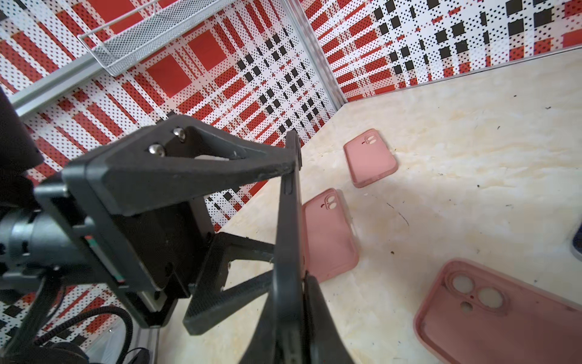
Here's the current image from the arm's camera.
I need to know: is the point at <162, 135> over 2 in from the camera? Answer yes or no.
yes
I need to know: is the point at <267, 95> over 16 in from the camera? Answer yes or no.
yes
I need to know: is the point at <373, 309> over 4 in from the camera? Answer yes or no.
yes
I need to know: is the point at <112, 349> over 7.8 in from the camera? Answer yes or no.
yes
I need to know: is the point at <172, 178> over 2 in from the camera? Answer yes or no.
yes
